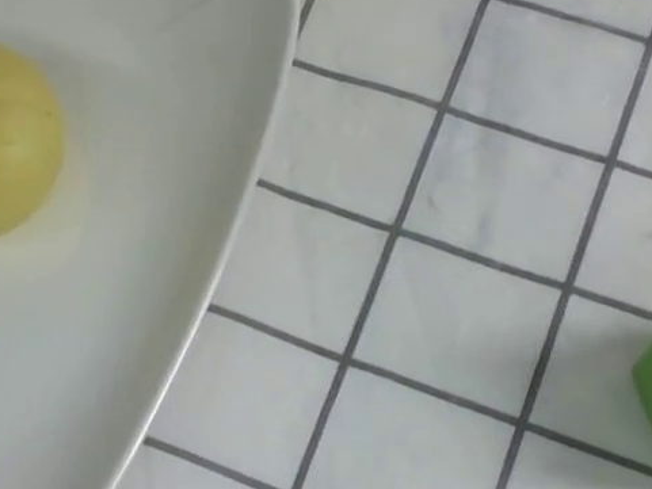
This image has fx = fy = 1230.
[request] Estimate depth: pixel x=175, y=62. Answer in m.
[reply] approx. 0.354 meters
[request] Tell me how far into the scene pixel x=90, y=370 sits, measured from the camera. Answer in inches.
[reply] approx. 12.6 inches
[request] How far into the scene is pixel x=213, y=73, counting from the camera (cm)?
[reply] approx. 35.0 centimeters
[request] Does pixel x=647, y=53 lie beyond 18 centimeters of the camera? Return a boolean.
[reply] true
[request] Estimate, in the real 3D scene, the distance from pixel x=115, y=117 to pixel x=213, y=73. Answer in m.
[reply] approx. 0.030 meters
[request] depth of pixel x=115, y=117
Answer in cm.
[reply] approx. 34.9 centimeters
